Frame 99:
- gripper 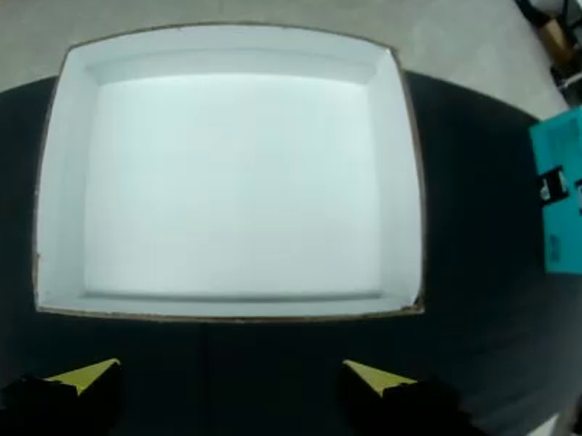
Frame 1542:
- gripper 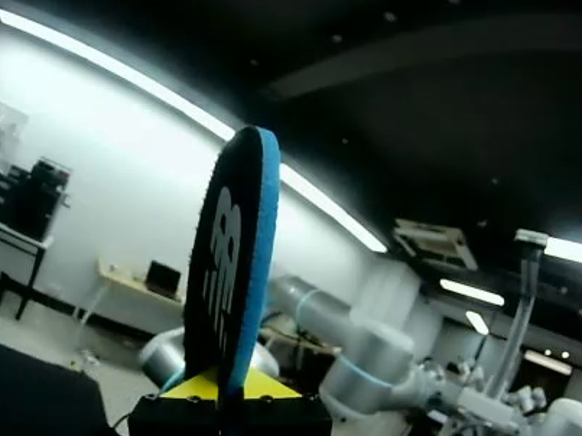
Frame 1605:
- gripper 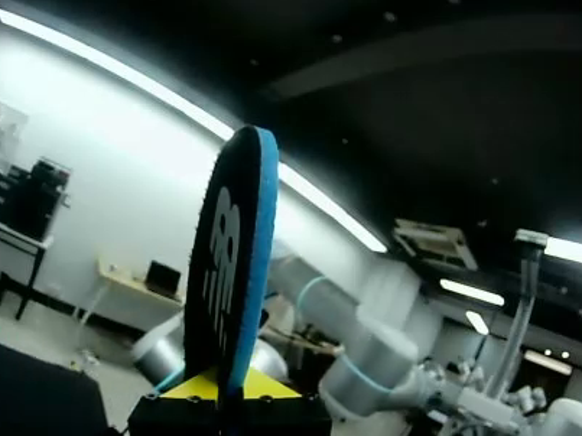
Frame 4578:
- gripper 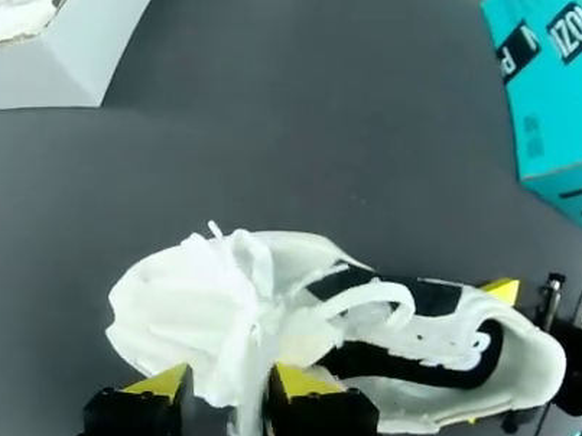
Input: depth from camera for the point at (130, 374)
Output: 18.1 cm.
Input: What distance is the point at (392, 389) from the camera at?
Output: 18.6 cm.
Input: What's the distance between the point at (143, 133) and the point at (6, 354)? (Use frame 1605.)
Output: 270.0 cm.
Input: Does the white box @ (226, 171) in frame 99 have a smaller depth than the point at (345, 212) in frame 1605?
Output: Yes.
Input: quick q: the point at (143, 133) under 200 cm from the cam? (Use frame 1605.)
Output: No.
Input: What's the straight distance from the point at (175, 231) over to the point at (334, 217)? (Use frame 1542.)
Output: 227.8 cm.
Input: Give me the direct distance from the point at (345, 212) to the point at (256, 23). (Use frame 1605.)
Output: 247.5 cm.
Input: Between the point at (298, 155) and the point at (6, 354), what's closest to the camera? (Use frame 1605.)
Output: The point at (6, 354).
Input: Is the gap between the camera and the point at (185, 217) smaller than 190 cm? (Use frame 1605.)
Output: No.
